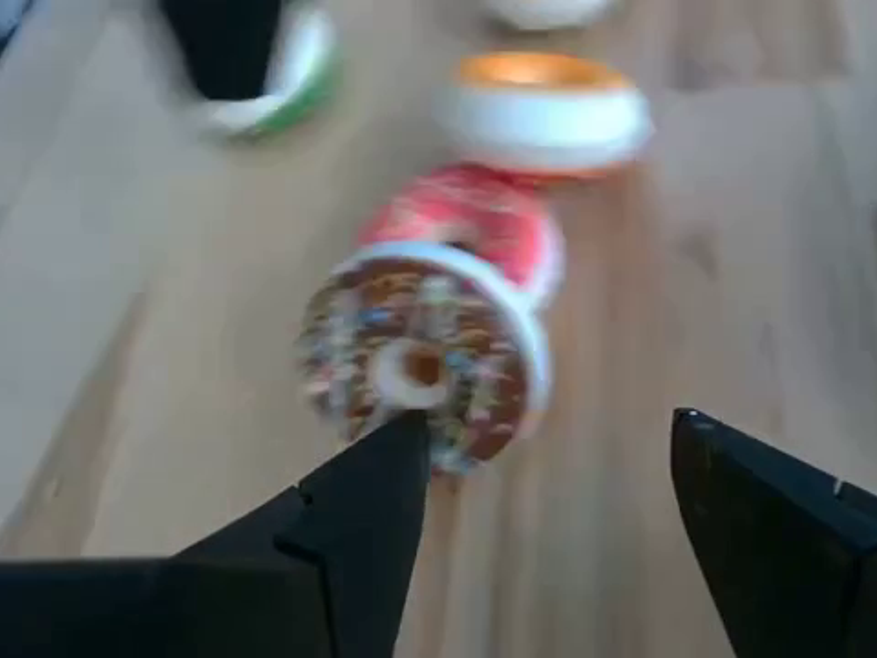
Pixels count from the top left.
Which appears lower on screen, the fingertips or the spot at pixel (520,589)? The spot at pixel (520,589) is lower in the picture.
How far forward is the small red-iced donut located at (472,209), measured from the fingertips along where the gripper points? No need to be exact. Approximately 4 centimetres.
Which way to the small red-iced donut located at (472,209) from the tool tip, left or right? It's left for the small red-iced donut located at (472,209).
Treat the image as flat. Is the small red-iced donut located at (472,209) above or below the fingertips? The small red-iced donut located at (472,209) appears above the fingertips in the image.
